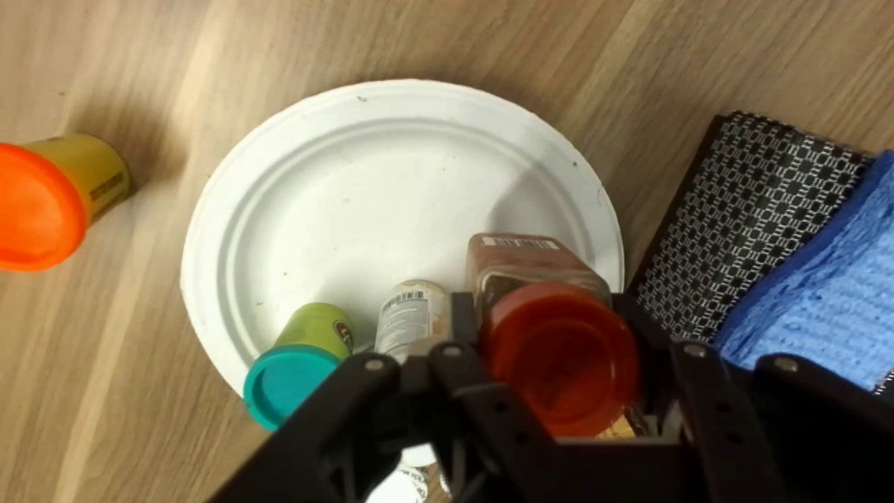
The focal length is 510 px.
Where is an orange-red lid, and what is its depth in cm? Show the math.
Pixel: (557, 341)
Endpoints: (505, 297), (622, 411)
Size in pixels = √((622 − 505)² + (411 − 297)²) = 163 px
True size ≈ 4.4 cm
Depth = focal length × true size ÷ size in pixels = 510 × 4.4 ÷ 163 = 13.8 cm
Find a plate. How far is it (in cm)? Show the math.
Pixel: (395, 166)
Endpoints: (180, 272), (585, 160)
Size in pixels = √((585 − 180)² + (272 − 160)²) = 420 px
True size ≈ 19.7 cm
Depth = focal length × true size ÷ size in pixels = 510 × 19.7 ÷ 420 = 23.9 cm
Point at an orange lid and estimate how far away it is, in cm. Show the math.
Pixel: (42, 207)
Endpoints: (43, 157), (43, 268)
Size in pixels = 268 − 157 = 111 px
True size ≈ 4.5 cm
Depth = focal length × true size ÷ size in pixels = 510 × 4.5 ÷ 111 = 20.7 cm
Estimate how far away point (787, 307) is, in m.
0.202
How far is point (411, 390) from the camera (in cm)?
11.7
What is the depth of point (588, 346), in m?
0.136
